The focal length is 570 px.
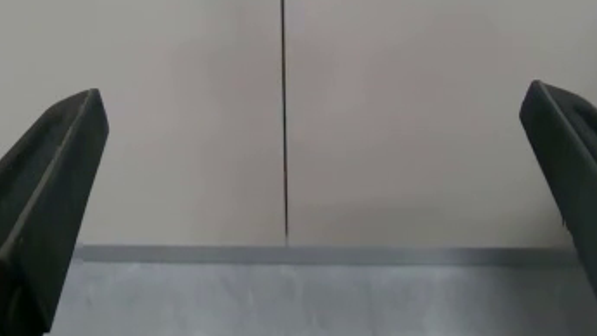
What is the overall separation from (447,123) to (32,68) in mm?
449

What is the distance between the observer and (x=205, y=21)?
0.532 metres

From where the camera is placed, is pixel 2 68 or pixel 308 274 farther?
pixel 308 274

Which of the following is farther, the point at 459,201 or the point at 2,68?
the point at 459,201

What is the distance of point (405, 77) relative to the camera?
1.913 feet

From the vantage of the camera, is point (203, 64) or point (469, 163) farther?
point (469, 163)

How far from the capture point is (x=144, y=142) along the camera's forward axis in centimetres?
63.6

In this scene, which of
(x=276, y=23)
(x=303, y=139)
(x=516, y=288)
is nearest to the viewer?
(x=276, y=23)

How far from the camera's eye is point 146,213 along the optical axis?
0.719m

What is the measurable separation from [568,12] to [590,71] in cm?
8.1

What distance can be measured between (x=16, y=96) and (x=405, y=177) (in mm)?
453

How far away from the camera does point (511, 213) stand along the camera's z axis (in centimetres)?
73.4

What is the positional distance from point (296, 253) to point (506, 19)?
1.546 ft

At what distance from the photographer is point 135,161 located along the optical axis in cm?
65.7

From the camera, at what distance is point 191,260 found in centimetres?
87.3

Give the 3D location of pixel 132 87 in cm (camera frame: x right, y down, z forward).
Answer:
(-17.7, -8.4, 58.2)

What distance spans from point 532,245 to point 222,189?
1.403ft

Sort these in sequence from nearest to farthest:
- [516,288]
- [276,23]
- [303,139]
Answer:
1. [276,23]
2. [303,139]
3. [516,288]

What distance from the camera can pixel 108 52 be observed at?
0.551 meters

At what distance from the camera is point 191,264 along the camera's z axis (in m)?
0.877

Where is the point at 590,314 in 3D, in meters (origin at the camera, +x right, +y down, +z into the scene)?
(0.418, 0.209, 0.824)

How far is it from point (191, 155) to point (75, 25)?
0.648 ft

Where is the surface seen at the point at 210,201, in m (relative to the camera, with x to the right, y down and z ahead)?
(-0.113, 0.044, 0.709)
